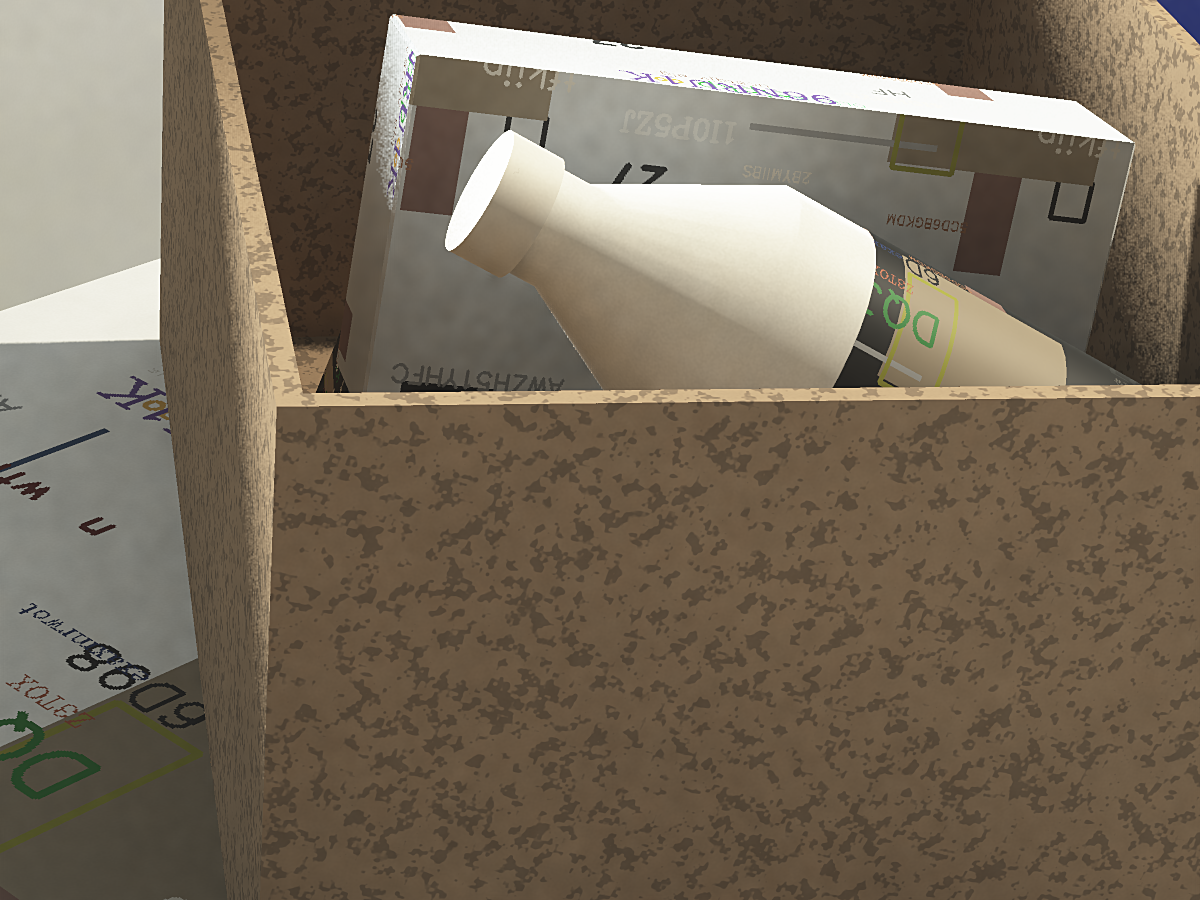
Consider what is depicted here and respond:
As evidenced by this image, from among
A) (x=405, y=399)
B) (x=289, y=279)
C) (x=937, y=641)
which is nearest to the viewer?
(x=405, y=399)

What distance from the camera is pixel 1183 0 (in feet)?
4.042

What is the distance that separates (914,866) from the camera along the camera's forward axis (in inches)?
26.17

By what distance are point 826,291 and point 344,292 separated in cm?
34.4

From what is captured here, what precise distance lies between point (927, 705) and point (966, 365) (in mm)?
83

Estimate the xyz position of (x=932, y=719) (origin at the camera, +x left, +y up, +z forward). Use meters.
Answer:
(-0.070, -0.057, 0.647)

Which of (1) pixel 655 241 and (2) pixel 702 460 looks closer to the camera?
(2) pixel 702 460

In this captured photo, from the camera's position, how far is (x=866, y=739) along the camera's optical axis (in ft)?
2.121

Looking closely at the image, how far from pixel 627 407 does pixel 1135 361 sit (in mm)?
284

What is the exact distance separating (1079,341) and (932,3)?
0.229 m

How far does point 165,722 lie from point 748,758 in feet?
0.685

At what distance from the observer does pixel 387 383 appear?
745 millimetres

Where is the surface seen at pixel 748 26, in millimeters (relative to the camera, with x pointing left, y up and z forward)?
(-47, 134, 972)

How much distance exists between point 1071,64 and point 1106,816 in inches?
11.62

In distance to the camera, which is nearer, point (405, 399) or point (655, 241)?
point (405, 399)

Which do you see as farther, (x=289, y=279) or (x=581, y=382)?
(x=289, y=279)

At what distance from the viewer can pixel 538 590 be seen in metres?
0.615

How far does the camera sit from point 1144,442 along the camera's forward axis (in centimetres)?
62.4

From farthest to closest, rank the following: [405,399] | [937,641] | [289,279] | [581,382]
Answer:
[289,279] > [581,382] > [937,641] > [405,399]

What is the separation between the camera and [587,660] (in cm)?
62.5

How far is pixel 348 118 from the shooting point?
0.963 metres

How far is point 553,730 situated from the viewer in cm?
63.2

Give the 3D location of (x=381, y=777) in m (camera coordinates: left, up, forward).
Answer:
(0.045, -0.067, 0.629)
